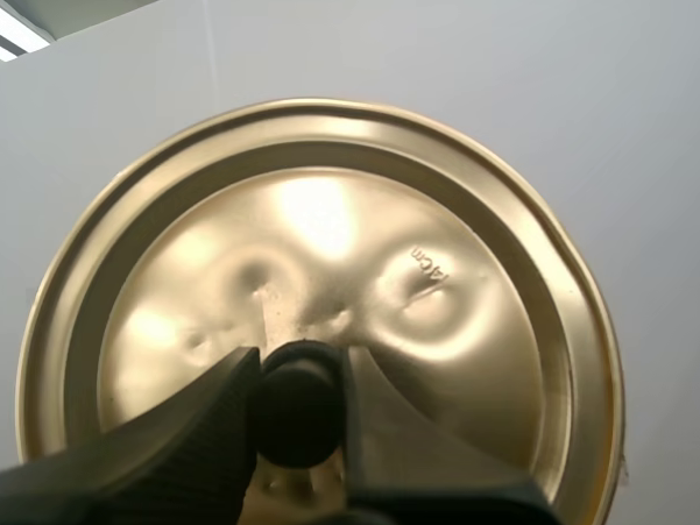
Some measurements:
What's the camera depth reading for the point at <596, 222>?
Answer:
26.8 centimeters
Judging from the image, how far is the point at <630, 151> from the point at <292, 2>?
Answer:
24.5 centimeters
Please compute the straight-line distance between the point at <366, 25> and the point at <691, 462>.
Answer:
32.8 centimeters
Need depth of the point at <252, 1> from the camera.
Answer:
32.0 centimeters
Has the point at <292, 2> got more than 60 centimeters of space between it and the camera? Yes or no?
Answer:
No
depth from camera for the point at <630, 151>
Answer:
27.2 centimeters
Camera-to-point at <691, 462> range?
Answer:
24.4 centimeters
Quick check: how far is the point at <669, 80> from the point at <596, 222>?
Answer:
10.3 centimeters
